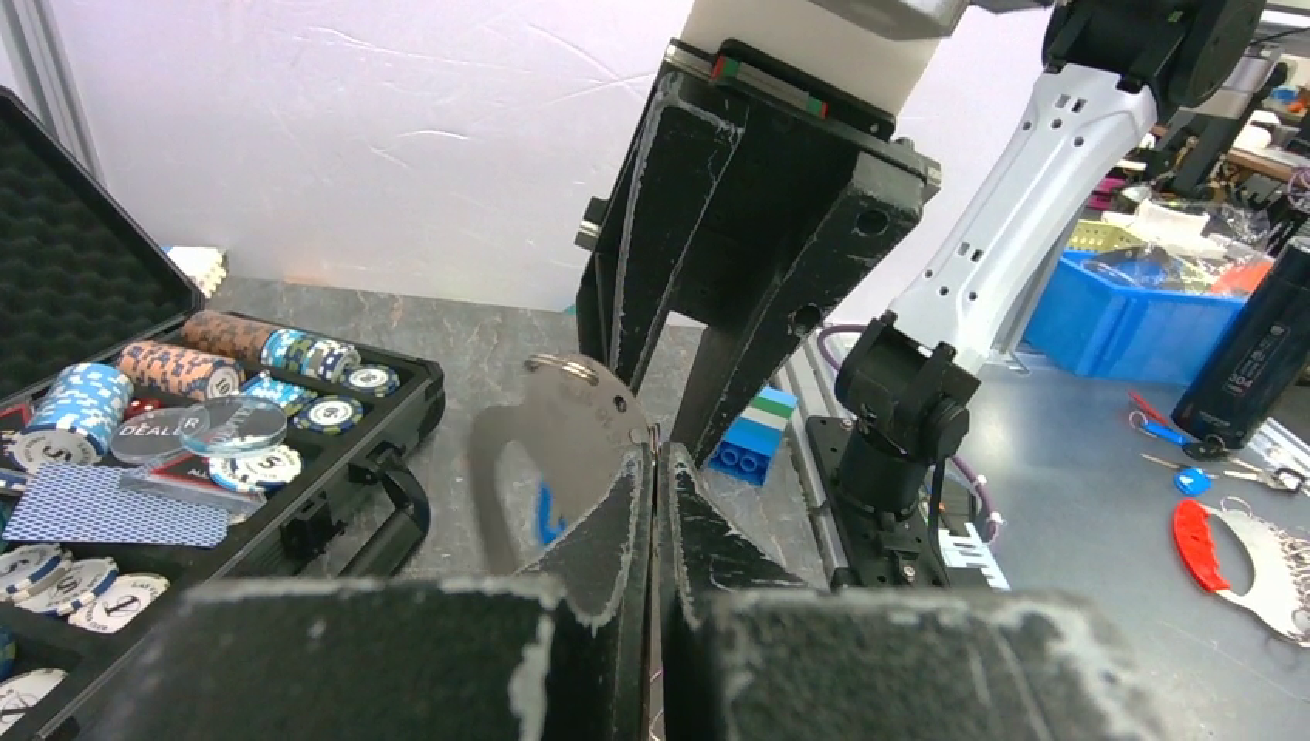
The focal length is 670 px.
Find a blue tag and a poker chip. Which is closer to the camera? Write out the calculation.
Blue tag: at (1193, 482), depth ~ 61.9 cm
Poker chip: at (334, 412), depth ~ 44.6 cm
Depths: 44.6 < 61.9
Closer to the camera: poker chip
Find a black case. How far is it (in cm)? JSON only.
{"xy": [98, 294], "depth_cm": 49.5}
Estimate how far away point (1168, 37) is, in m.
0.37
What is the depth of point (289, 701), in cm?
3.0
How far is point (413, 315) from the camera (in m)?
0.68
